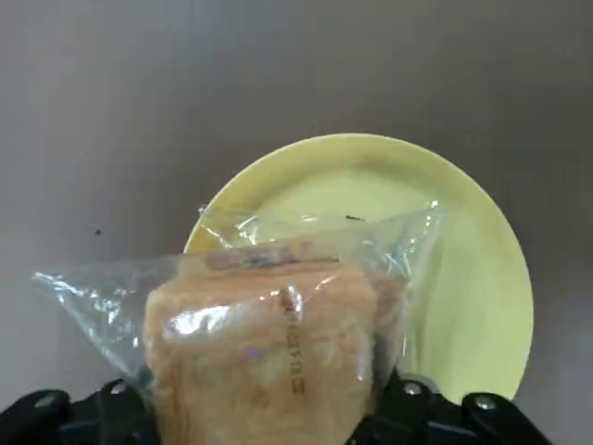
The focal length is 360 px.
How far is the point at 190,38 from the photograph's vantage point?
211mm

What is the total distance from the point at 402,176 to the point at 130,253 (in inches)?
6.37

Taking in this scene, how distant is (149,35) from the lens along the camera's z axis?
0.212 metres

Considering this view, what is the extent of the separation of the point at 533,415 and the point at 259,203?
0.196 meters

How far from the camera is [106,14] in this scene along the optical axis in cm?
21.3

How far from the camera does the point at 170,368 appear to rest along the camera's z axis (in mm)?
112

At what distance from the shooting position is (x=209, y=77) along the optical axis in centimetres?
21.0

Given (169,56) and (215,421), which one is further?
(169,56)

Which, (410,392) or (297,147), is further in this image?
(297,147)

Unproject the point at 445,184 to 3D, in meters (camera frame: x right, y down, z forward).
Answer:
(0.078, -0.023, 0.190)

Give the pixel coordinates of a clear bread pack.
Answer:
[269,343]

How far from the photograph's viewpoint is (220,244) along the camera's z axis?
0.198 m

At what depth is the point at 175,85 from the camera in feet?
0.692

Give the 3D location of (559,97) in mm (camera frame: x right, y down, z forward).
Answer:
(149, -74, 203)

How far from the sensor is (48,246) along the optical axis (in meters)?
0.212

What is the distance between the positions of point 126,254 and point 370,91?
0.562ft

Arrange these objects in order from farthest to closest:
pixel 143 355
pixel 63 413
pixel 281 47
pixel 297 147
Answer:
pixel 281 47 → pixel 297 147 → pixel 143 355 → pixel 63 413

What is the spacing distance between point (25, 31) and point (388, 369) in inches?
10.66
